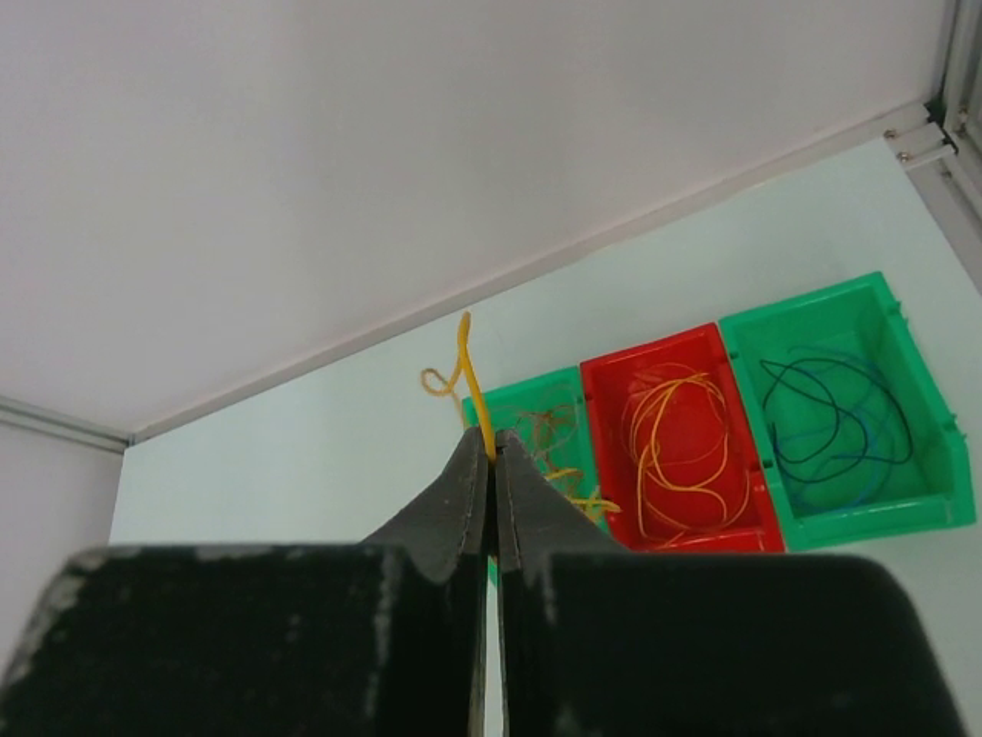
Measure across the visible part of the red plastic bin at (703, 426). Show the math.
True size ≈ 11.9 cm
Edge pixels: (600, 480), (750, 436)
Apparent size = √((750 - 600)² + (480 - 436)²) = 156 px
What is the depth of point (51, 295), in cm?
66.5
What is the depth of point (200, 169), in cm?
54.1
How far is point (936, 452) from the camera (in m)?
0.408
